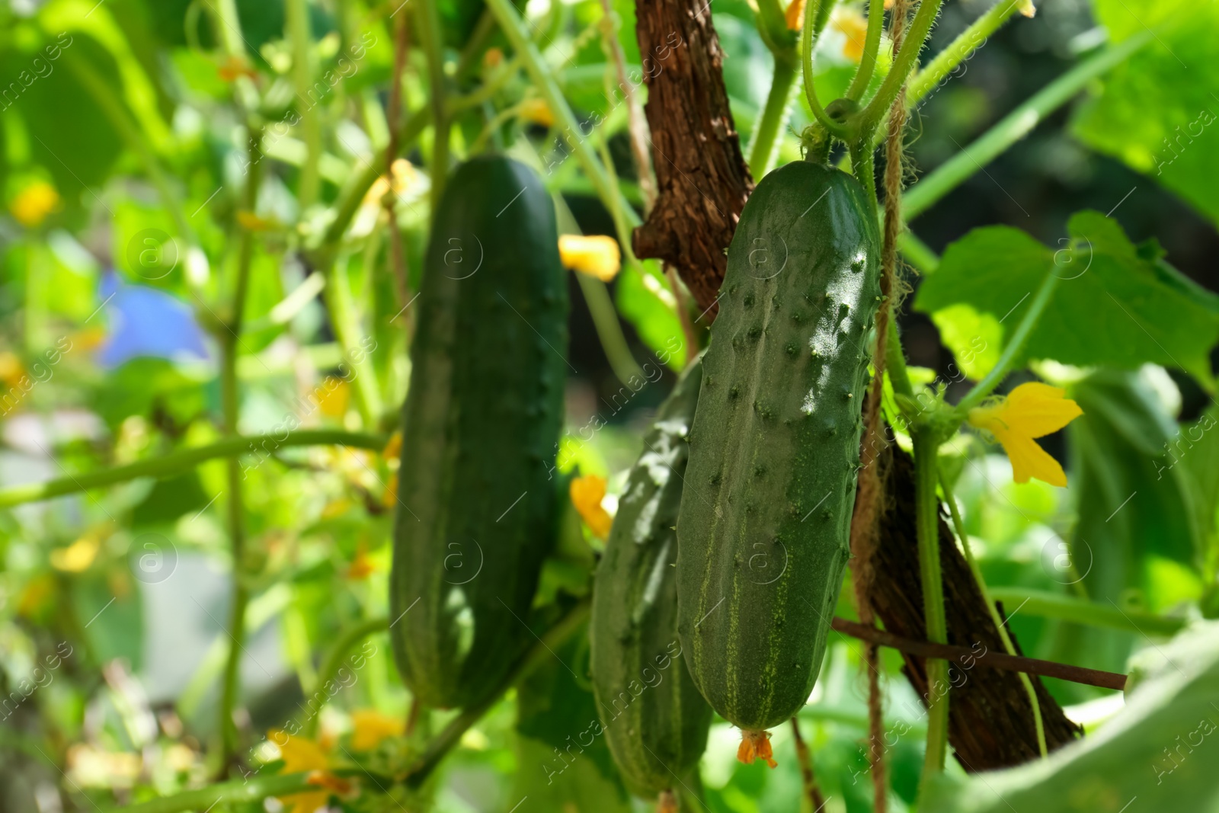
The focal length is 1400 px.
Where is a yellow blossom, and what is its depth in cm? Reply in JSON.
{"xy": [1028, 426], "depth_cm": 30.8}
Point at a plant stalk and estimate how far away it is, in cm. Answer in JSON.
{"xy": [932, 595], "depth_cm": 31.0}
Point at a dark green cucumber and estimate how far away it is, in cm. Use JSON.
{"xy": [779, 444], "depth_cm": 27.2}
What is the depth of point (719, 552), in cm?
27.6
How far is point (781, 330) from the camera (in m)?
0.28
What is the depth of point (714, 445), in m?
0.28
